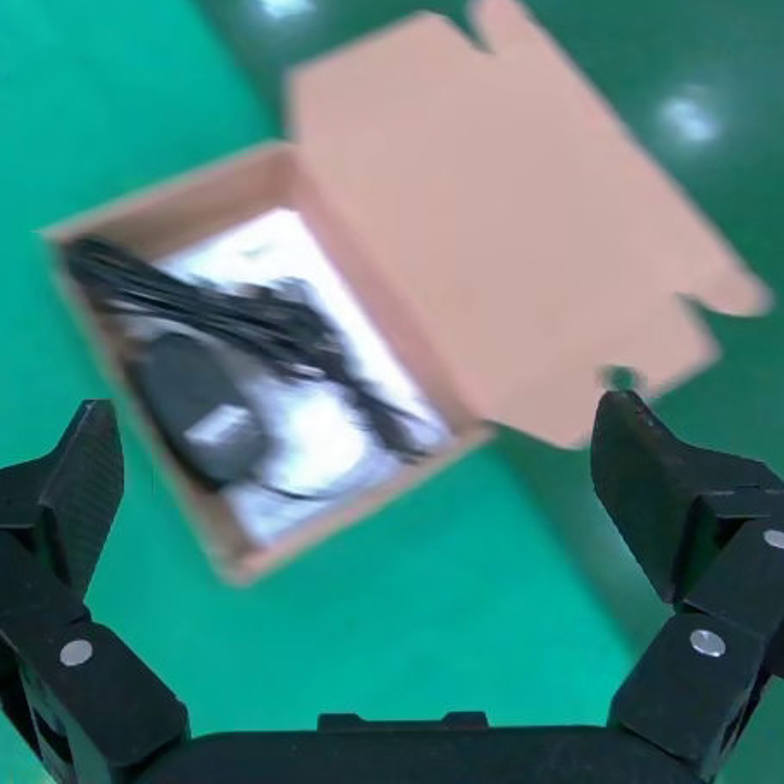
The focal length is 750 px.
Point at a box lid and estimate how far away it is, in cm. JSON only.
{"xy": [543, 248], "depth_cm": 50.8}
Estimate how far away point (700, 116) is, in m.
0.587
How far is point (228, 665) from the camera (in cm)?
36.6
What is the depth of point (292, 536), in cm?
39.6
